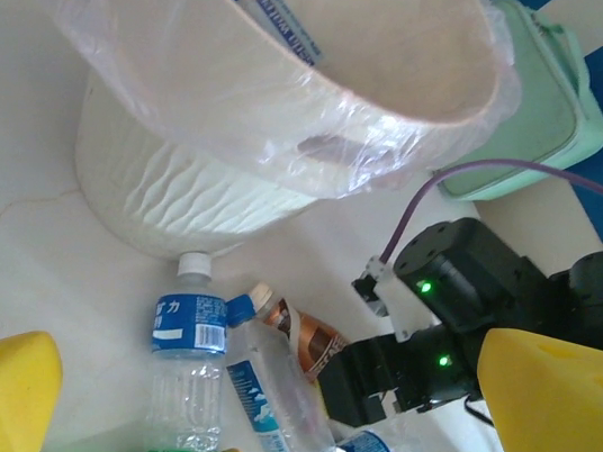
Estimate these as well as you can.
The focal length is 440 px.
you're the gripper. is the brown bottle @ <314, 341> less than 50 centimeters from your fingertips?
yes
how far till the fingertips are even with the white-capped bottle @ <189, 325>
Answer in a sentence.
The remaining forward travel before the fingers are even with the white-capped bottle @ <189, 325> is 20.7 centimeters.
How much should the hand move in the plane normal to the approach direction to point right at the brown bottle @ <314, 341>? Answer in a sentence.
It's 4.8 centimeters right and 24.5 centimeters down in the gripper's frame.
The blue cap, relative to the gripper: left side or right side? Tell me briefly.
Measured against the claw, the blue cap lies left.
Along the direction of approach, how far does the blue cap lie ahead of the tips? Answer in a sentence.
Along where the gripper points, the separation between its tips and the blue cap is 25.5 centimeters.
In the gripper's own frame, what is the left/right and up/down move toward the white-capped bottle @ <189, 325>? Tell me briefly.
The gripper should go 6.2 centimeters left and 18.4 centimeters down.
